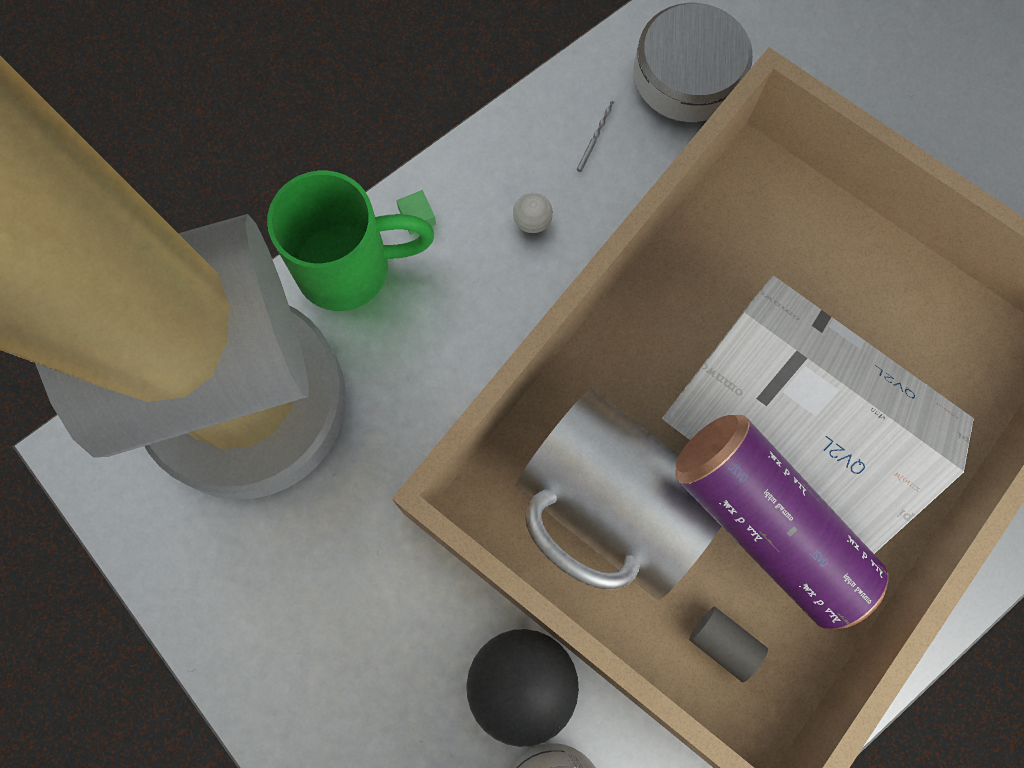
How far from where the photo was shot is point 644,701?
54.6 centimetres

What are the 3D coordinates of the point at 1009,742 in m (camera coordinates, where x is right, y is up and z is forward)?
(0.678, -0.488, 1.299)

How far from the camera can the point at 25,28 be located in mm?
1570

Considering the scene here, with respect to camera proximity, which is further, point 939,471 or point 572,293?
point 572,293

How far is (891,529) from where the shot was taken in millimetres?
571

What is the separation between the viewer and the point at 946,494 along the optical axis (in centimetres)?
65.1

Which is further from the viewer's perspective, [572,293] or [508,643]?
[572,293]

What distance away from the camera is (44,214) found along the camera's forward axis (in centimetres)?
27.1

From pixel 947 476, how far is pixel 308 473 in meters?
0.40

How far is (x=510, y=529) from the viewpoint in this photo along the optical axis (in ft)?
2.10

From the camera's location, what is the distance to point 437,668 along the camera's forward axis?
2.037 feet

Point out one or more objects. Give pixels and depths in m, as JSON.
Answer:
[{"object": "box", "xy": [831, 412], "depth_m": 0.559}, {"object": "ball", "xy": [532, 212], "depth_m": 0.675}]

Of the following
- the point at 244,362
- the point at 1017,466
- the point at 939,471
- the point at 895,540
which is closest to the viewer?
the point at 244,362

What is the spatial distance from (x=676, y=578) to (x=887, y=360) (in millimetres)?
192

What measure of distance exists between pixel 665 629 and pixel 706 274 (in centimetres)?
25.2

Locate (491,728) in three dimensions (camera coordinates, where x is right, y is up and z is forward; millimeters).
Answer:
(-12, -203, 562)

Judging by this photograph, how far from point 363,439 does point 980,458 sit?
0.43m

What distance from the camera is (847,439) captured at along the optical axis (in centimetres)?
56.1
